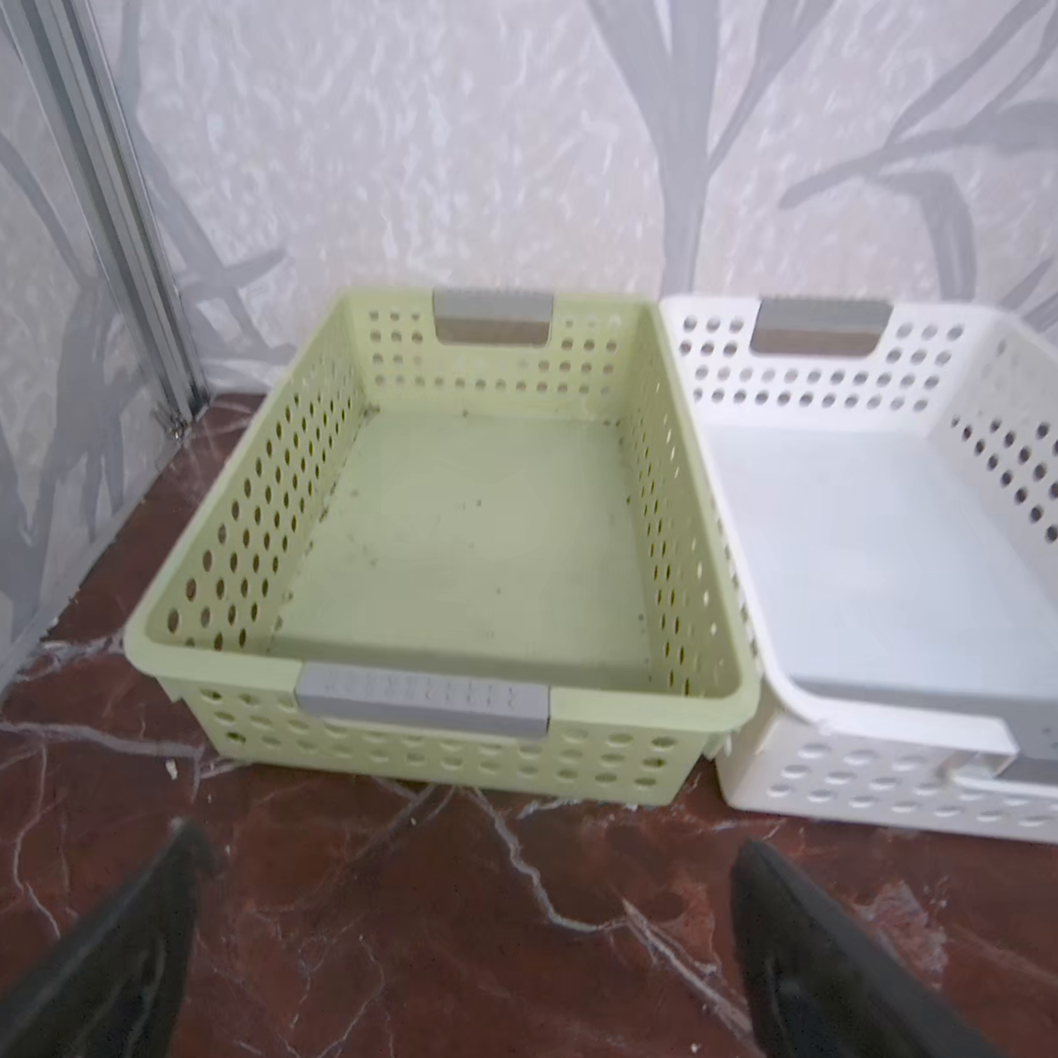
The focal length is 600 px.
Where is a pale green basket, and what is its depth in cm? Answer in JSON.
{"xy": [458, 515], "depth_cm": 36.5}
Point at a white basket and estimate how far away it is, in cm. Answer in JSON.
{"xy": [1034, 615], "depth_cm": 30.2}
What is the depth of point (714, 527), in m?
0.236
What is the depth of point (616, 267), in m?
0.432
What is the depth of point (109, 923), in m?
0.075
